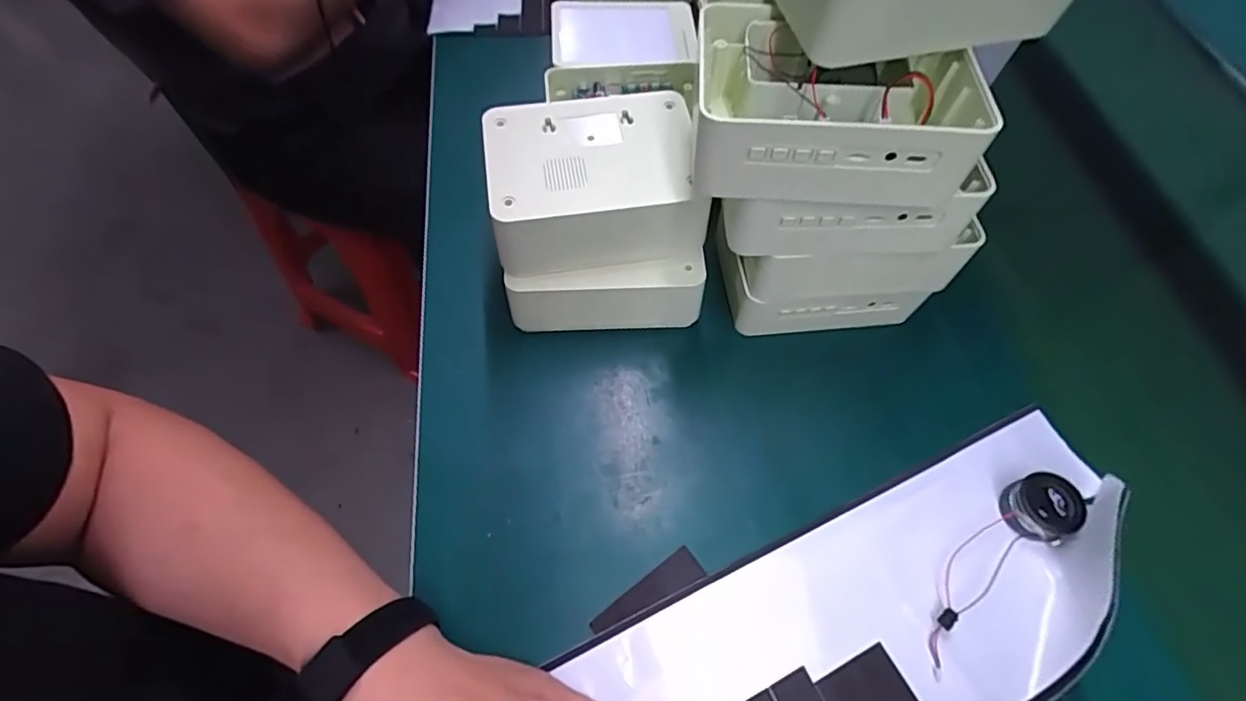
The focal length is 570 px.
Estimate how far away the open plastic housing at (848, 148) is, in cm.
31.2
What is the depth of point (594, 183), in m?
0.364
